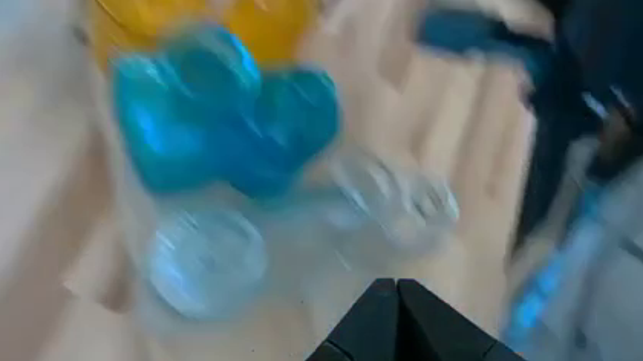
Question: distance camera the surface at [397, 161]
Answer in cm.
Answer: Roughly 50.6 cm.

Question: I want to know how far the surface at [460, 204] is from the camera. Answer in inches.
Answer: It's 20.6 in away.

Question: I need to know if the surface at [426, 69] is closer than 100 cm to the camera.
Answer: yes

